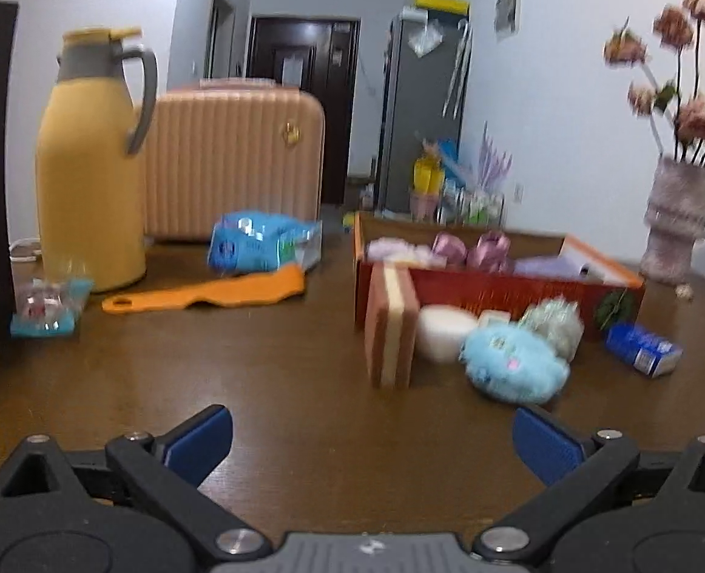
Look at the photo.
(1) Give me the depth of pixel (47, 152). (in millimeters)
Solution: Around 413 millimeters.
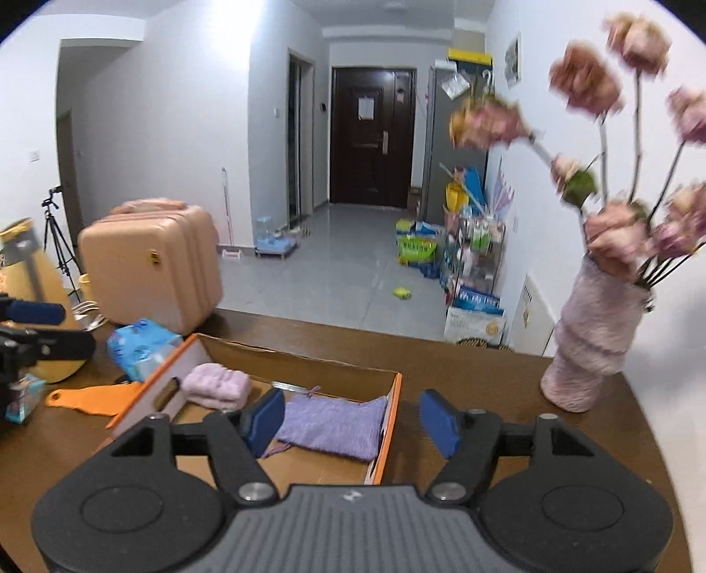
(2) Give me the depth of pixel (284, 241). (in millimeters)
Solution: Around 2977 millimeters.
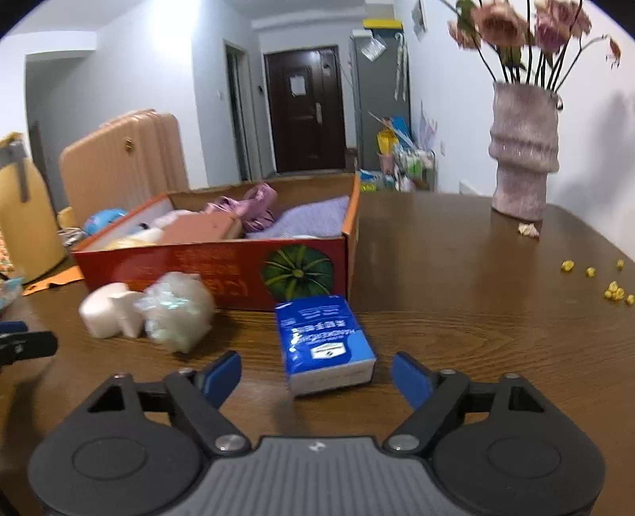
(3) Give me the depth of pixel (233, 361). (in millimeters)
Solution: Around 120 millimeters.
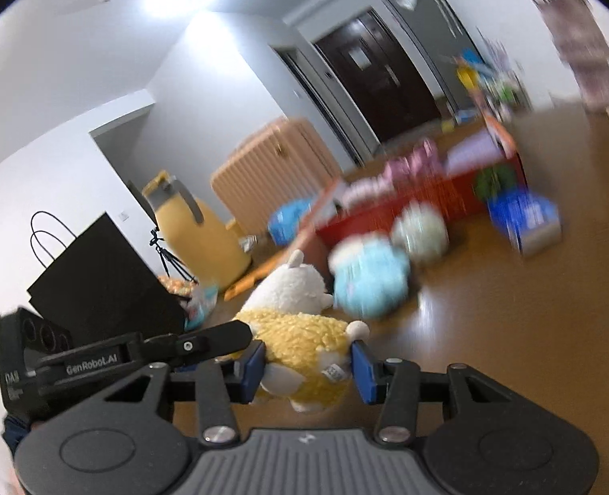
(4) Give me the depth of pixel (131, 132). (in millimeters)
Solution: Around 3582 millimeters.
